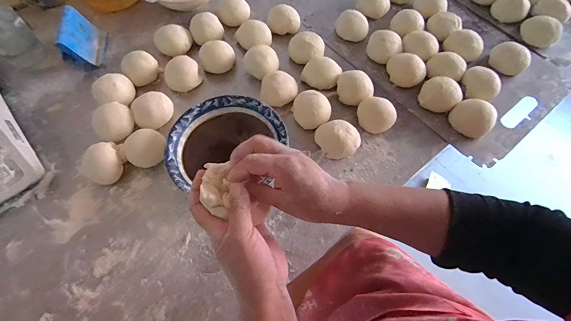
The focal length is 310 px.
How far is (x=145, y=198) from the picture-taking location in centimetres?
46.6

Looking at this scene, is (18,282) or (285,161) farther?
(18,282)

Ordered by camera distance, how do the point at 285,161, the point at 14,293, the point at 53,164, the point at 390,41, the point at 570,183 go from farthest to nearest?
the point at 570,183 → the point at 390,41 → the point at 53,164 → the point at 14,293 → the point at 285,161

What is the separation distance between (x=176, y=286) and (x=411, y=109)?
46.5 centimetres

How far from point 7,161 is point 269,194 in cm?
40.8

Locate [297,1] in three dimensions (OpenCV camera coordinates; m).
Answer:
(0.026, -0.346, 0.671)

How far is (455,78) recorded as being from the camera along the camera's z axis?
54.9 centimetres

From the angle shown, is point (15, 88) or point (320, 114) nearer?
point (320, 114)

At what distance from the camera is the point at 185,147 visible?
1.553 ft

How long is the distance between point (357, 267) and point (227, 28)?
563 millimetres

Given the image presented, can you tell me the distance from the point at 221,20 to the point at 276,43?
12.5 centimetres

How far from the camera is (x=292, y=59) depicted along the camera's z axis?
1.937ft

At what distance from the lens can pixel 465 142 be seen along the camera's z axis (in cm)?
50.8

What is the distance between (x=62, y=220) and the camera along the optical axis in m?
0.45

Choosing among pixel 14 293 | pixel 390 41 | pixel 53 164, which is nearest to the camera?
pixel 14 293

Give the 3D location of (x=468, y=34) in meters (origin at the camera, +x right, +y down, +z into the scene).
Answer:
(0.345, -0.238, 0.582)

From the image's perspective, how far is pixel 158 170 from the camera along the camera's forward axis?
49.1cm

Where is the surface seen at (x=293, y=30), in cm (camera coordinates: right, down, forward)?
(1.7, -25.7, 61.4)

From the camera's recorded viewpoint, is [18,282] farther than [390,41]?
No

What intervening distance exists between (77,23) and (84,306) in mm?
496

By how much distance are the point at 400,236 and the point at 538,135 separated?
5.898 feet

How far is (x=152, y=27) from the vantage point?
62.8 centimetres

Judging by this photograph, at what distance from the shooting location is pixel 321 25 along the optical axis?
63.9 centimetres
